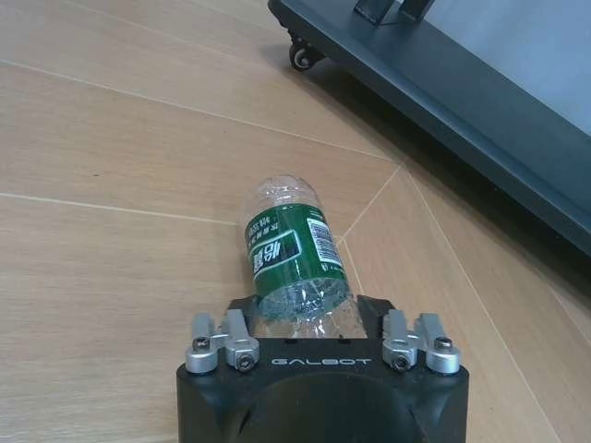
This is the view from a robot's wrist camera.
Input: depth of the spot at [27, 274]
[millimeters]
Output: 185 mm
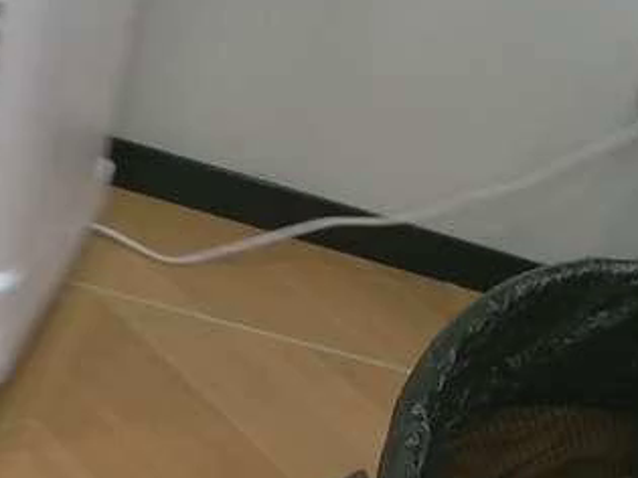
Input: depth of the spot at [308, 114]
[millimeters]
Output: 950 mm
